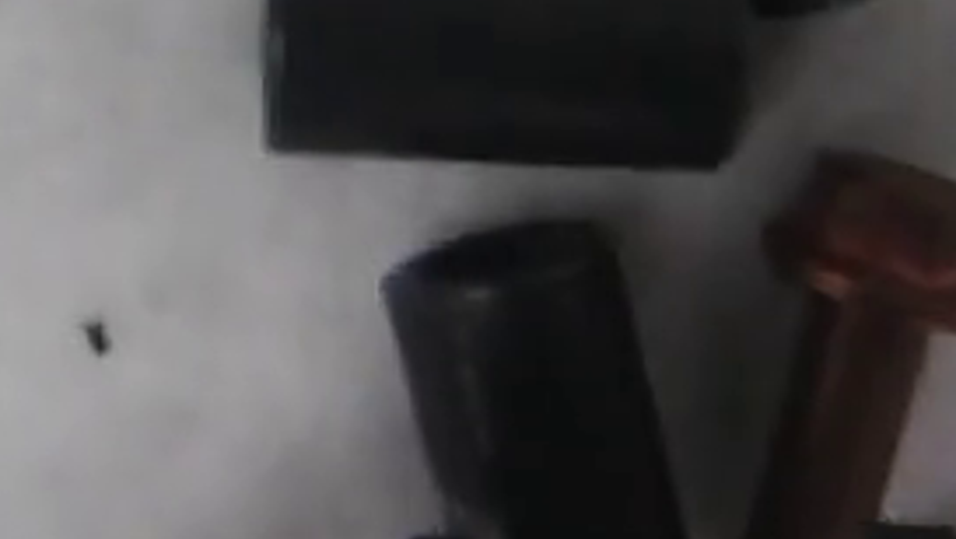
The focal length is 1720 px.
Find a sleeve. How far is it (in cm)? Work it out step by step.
Location: (548, 477)
Opposite edges: (446, 499), (663, 444)
Apparent size = sqrt((663 - 446)**2 + (499 - 444)**2) = 224 px
Actual size ~ 1.7 cm
Depth = focal length * actual size / apparent size = 1720 * 1.7 / 224 = 13.1 cm
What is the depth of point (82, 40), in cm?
12.5
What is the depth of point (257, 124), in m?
0.13
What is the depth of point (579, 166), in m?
0.12
